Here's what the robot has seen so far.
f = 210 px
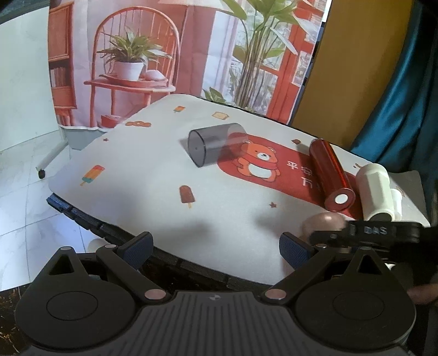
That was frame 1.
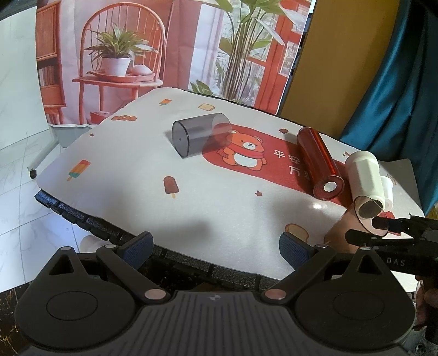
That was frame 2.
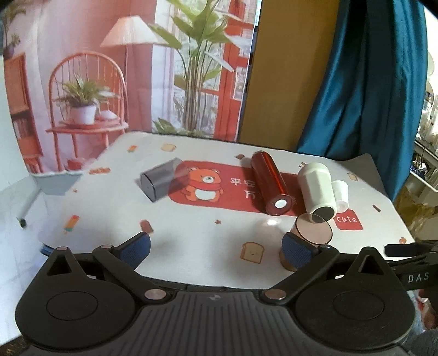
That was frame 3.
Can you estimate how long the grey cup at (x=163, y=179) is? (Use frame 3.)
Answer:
0.114 metres.
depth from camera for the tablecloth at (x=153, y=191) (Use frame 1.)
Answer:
0.303 metres.
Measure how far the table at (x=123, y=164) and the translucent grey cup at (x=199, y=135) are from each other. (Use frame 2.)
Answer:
0.139 metres.
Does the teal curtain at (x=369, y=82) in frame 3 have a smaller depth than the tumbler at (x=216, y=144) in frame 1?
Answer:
No.
